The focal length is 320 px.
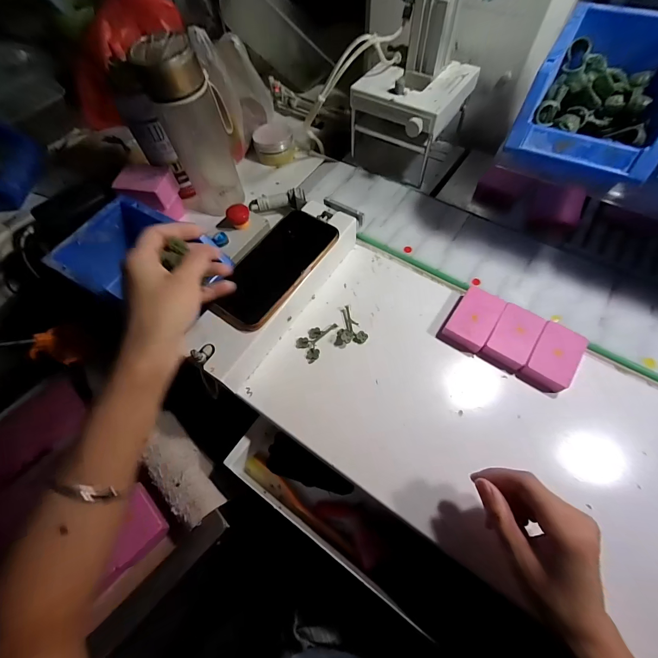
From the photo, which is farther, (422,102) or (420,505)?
(422,102)

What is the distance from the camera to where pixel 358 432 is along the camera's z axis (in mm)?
334

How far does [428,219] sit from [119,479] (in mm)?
446

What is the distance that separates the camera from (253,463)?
407 millimetres

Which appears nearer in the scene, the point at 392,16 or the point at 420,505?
the point at 420,505

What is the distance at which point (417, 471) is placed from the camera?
312mm

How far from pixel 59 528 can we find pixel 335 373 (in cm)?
25.1

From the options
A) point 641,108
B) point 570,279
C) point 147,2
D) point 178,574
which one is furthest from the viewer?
point 147,2

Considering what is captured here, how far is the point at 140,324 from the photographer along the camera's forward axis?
221 mm

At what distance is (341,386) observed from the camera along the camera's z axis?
1.172 feet

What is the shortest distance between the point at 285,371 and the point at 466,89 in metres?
0.437

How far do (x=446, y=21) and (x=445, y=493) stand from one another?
52.9 cm

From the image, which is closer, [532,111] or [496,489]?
[496,489]

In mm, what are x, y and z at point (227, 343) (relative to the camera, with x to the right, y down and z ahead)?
(-106, 15, 338)

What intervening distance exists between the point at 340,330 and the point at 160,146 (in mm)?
343

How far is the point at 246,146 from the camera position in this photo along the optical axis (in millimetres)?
527

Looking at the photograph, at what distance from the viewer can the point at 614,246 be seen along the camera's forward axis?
40.7cm

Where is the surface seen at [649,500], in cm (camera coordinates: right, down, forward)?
(37.7, 20.2, 38.1)

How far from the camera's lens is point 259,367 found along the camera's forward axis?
0.370 m

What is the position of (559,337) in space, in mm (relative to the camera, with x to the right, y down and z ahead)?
(242, 9, 339)

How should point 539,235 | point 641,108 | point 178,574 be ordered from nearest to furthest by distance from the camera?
point 641,108
point 178,574
point 539,235

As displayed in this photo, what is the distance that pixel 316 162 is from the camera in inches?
21.17

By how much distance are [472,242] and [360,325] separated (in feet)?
0.627
